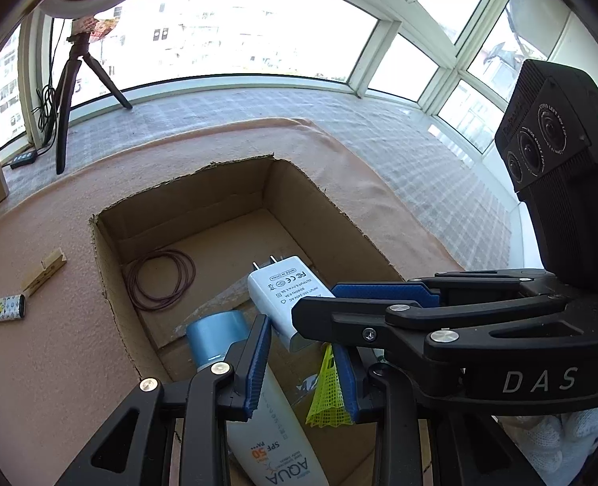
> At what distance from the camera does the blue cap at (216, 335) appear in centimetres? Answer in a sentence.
From the lens, the blue cap at (216, 335) is about 15 centimetres away.
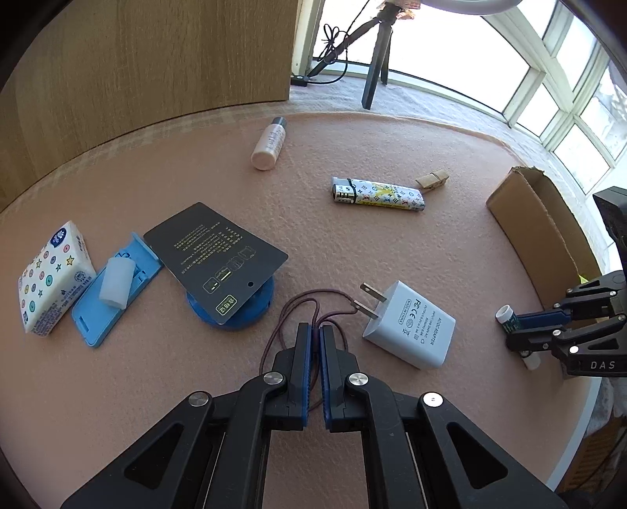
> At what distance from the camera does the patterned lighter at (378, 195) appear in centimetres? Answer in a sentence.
From the lens, the patterned lighter at (378, 195) is about 20 centimetres away.
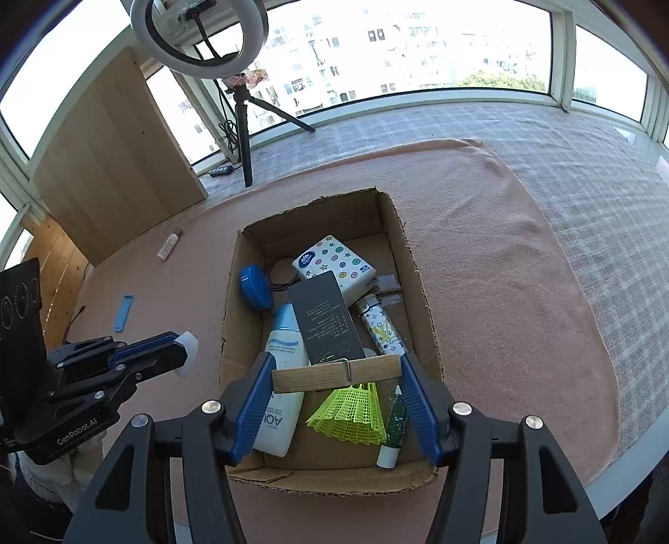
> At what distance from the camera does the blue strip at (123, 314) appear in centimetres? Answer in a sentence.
From the lens, the blue strip at (123, 314) is about 37 centimetres away.
